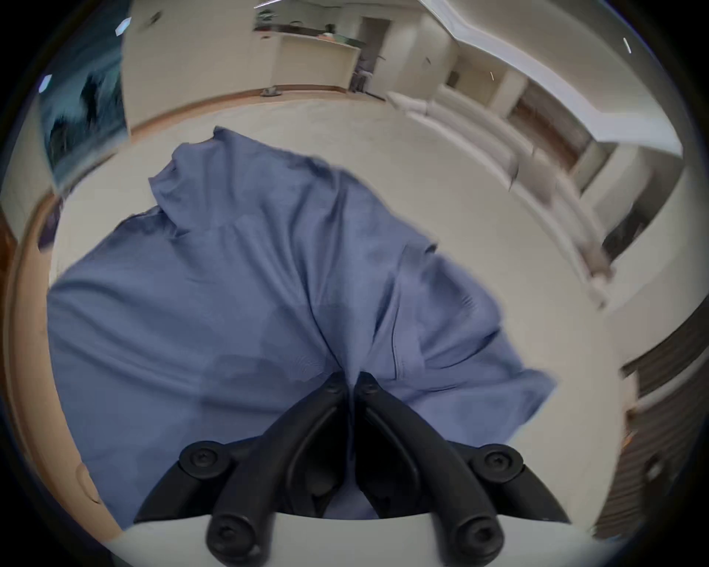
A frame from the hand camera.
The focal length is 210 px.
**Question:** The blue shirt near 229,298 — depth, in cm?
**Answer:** Measured from the camera, the blue shirt near 229,298 is 13.0 cm away.

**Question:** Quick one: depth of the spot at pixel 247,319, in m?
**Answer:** The range from the camera to the spot at pixel 247,319 is 0.129 m.

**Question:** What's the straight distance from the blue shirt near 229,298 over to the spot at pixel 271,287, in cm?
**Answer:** Straight-line distance, the blue shirt near 229,298 to the spot at pixel 271,287: 3.3 cm.

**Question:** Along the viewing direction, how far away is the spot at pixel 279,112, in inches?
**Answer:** The estimated depth of the spot at pixel 279,112 from the camera is 13.9 in.

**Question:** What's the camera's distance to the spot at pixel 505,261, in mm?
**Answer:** The distance from the camera to the spot at pixel 505,261 is 289 mm.

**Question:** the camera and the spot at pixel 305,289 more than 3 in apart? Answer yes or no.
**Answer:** Yes

